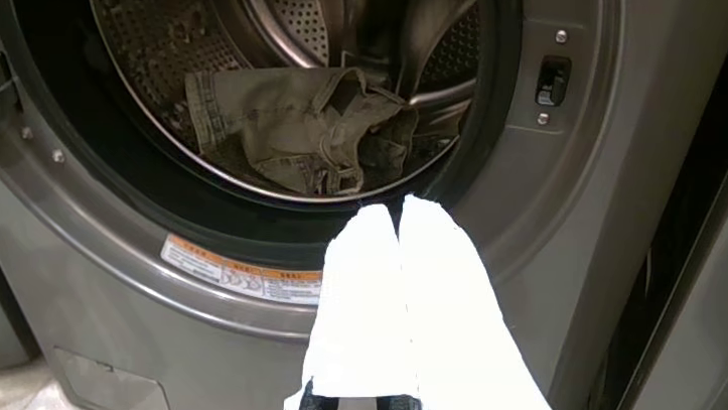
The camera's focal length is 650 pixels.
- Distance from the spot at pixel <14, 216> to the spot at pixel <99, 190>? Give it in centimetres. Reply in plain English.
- Between the spot at pixel <99, 190> and the spot at pixel <14, 216>, the distance is 9.4 cm.
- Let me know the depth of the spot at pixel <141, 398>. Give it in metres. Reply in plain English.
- The distance between the lens and the spot at pixel <141, 398> is 0.791 m.
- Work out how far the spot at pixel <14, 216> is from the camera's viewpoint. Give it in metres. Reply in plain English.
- Relative to the camera, the spot at pixel <14, 216> sits at a depth of 0.648 m.
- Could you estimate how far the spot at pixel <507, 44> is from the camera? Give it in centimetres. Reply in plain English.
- The range from the camera to the spot at pixel <507, 44> is 45.6 cm.
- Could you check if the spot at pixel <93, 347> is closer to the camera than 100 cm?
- yes
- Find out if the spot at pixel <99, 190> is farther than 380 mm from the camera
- yes
